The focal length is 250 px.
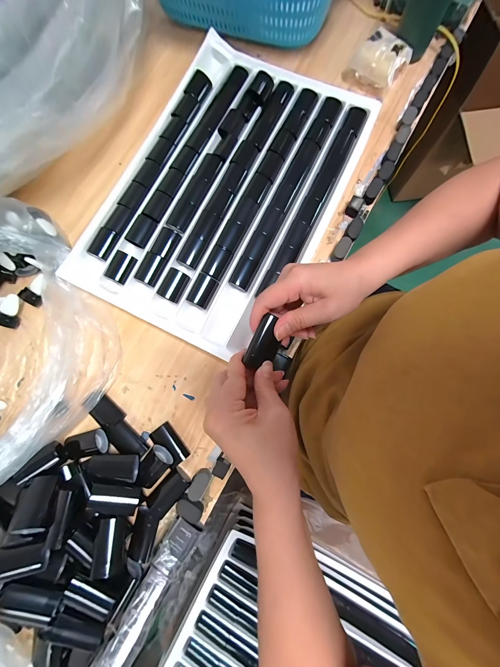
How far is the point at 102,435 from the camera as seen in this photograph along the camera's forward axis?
13.94 inches

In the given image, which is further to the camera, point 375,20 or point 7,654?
point 375,20

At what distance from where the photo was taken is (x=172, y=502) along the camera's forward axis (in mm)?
340

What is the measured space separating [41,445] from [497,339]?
484 millimetres

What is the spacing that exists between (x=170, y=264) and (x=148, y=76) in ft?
1.37

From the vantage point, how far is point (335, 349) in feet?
1.01

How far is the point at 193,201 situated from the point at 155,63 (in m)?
0.34

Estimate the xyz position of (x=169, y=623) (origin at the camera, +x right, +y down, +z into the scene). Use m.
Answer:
(-0.184, 0.659, 0.578)

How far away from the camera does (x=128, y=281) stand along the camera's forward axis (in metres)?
0.40

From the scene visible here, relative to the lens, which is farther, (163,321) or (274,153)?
(274,153)

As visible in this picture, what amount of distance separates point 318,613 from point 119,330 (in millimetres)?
399

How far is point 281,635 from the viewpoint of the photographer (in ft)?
0.63

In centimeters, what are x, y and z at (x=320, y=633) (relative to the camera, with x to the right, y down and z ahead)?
(5.6, 23.5, 20.0)

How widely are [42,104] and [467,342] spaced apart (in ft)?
1.76

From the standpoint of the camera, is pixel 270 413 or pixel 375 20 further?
pixel 375 20

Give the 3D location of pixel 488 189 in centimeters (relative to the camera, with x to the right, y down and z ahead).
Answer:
(25.2, -15.2, 26.8)

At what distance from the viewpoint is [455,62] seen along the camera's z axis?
0.50 metres

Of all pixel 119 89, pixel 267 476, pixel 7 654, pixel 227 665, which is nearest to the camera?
pixel 267 476

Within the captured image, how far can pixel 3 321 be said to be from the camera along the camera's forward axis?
380mm

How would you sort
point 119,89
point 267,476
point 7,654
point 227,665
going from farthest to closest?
point 227,665
point 119,89
point 7,654
point 267,476

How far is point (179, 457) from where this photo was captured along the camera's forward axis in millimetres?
354

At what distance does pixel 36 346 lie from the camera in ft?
1.29

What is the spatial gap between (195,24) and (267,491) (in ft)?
2.54
